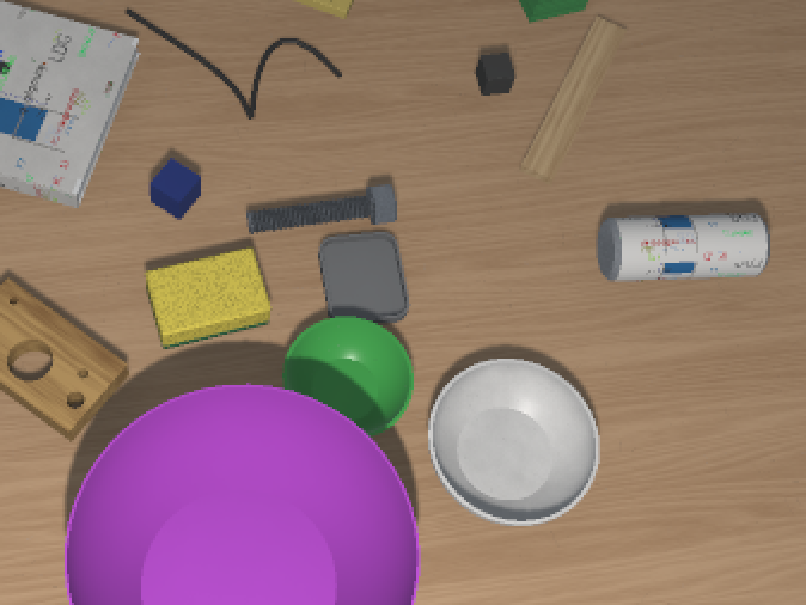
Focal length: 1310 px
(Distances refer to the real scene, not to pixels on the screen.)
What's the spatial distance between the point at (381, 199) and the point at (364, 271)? 6.1 cm
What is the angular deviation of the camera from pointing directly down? 26°
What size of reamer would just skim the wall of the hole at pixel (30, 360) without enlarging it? 3.4 cm
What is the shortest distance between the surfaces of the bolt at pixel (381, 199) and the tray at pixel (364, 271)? 0.6 cm
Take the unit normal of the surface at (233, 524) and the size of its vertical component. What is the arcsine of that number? 90°
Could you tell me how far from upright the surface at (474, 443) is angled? 90°
